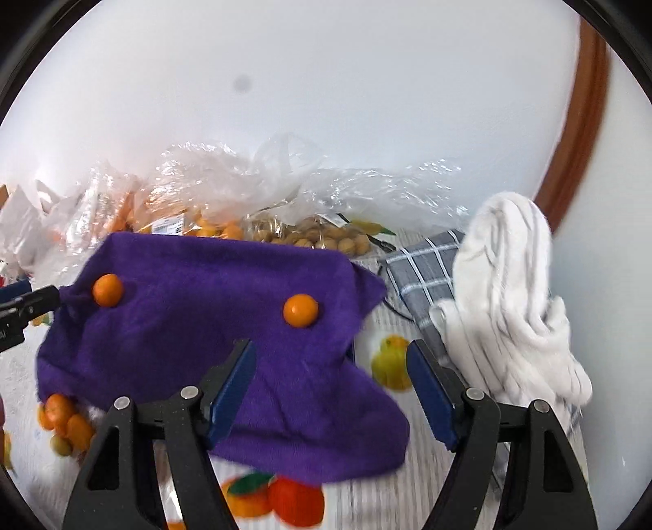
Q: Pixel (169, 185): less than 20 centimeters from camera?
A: No.
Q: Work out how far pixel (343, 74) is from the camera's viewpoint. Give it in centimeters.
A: Estimated at 24.7 centimeters.
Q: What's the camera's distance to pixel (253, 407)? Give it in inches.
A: About 7.1 inches from the camera.
